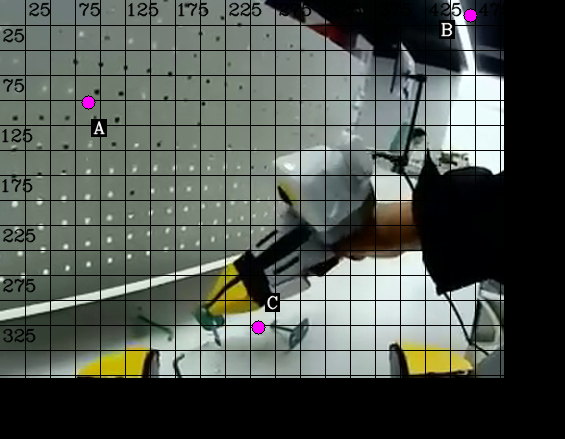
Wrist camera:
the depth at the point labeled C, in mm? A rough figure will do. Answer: Roughly 348 millimetres from the viewpoint.
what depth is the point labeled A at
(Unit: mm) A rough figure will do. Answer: Estimated at 261 millimetres.
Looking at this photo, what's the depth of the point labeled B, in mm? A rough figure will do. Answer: Estimated at 2790 millimetres.
